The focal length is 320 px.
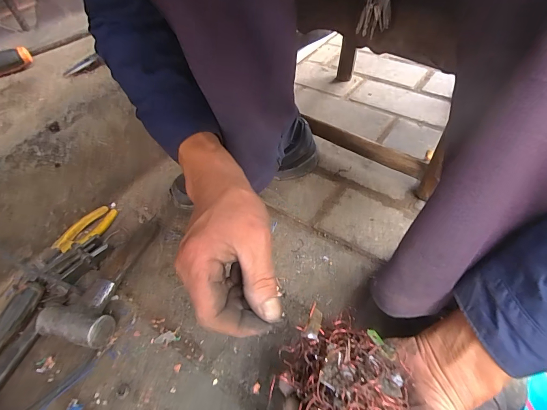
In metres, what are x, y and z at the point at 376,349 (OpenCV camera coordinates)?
(0.080, 0.112, 0.242)

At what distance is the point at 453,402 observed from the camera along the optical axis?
0.757ft

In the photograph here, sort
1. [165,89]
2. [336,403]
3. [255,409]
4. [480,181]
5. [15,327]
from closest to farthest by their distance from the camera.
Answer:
1. [480,181]
2. [336,403]
3. [165,89]
4. [255,409]
5. [15,327]

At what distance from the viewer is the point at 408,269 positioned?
24.1cm

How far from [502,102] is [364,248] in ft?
1.138

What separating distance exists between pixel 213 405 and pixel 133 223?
1.061 feet

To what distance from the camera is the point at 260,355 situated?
0.384m

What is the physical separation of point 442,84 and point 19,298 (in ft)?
3.032

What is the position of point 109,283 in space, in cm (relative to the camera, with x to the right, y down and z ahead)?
(-22.6, 10.9, 43.6)

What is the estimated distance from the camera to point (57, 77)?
1.752 ft

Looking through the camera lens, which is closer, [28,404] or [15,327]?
[28,404]

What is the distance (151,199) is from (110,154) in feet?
0.331

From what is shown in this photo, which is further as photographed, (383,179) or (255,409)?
(383,179)

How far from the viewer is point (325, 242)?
496 millimetres

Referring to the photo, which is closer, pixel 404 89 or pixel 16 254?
pixel 16 254

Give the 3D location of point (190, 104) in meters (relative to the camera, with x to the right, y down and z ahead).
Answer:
(-0.078, -0.094, 0.307)

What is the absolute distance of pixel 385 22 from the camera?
42.4 centimetres

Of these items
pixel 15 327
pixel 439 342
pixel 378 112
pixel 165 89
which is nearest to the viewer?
pixel 439 342

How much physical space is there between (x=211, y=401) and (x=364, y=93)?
732mm

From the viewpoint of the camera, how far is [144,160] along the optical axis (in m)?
0.614

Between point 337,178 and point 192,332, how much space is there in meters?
0.362

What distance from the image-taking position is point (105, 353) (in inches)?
15.75

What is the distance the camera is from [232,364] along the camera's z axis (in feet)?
1.246
